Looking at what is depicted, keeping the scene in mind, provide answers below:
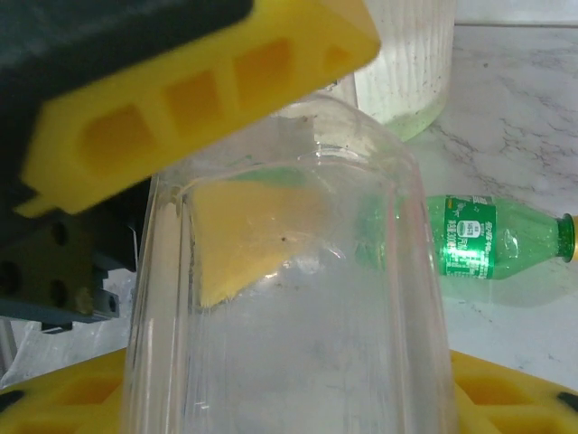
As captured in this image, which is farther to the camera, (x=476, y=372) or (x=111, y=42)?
(x=476, y=372)

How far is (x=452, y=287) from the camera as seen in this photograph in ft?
0.888

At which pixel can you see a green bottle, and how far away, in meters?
[488, 240], 0.228 meters

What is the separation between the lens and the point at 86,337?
1.189 ft

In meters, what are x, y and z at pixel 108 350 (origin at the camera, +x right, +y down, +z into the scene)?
(-0.174, 0.126, 0.341)

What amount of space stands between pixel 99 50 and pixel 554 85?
1.545ft

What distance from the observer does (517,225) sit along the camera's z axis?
227 mm

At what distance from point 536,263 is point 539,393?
0.697 ft

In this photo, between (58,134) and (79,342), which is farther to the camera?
(79,342)

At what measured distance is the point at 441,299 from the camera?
0.264 m

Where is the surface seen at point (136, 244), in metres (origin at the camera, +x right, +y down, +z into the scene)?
(-0.061, 0.010, 0.142)

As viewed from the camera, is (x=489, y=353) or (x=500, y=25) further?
(x=500, y=25)

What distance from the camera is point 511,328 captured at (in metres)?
0.238

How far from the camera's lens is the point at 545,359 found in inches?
8.69

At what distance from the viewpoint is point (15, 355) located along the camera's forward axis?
1.214ft

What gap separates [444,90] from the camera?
38.9 cm

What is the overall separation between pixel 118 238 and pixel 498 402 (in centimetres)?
12.2

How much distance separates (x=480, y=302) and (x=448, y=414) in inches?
8.87
